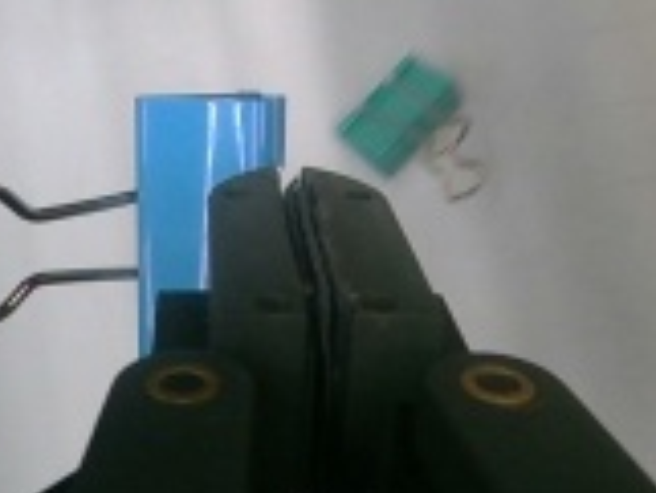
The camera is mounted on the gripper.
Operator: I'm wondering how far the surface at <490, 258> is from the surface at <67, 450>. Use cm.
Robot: About 18.7 cm
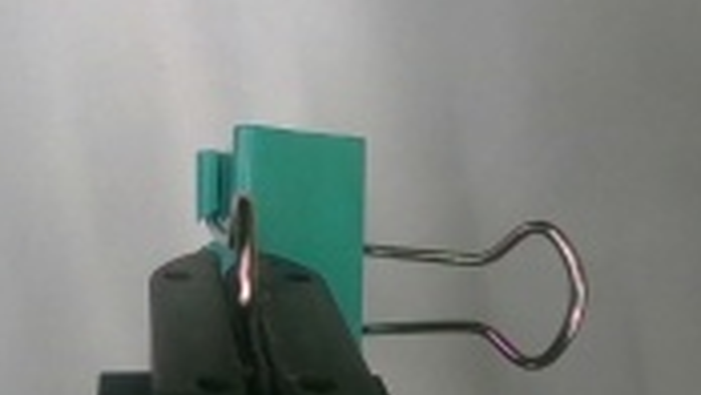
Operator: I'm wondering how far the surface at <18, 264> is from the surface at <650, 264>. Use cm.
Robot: About 13.4 cm
